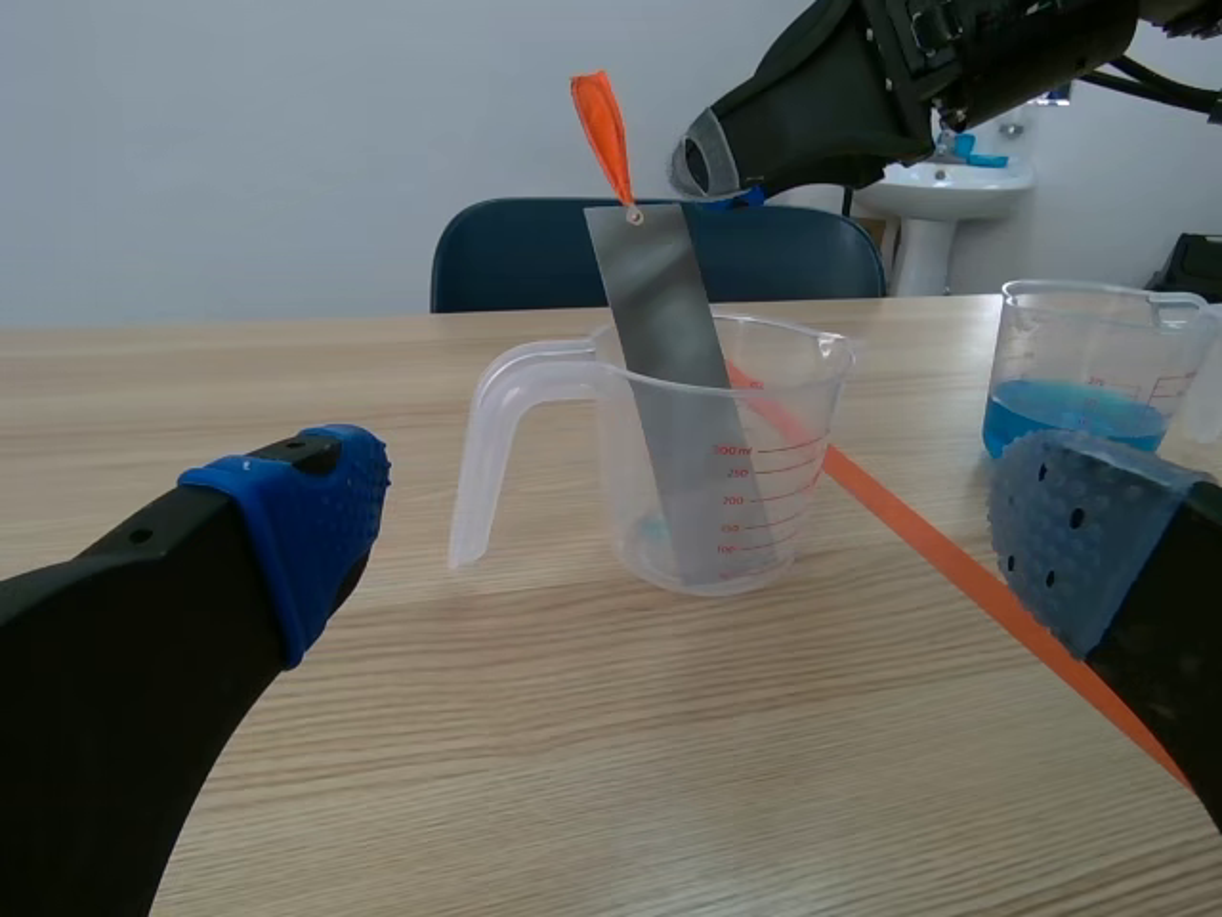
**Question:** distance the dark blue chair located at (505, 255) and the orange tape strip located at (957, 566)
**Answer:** 53.3 cm

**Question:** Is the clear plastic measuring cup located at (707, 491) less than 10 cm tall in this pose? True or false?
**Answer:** true

